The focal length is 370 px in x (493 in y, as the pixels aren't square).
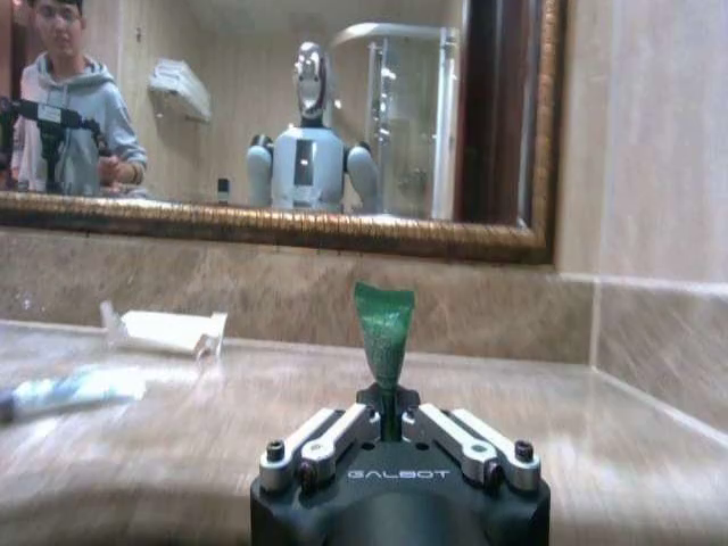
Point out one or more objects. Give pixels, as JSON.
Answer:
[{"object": "green tube", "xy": [386, 332]}]

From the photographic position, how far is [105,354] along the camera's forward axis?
1.711 ft

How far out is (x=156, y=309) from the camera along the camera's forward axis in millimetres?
642

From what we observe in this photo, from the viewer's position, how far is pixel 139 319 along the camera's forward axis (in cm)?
55.2
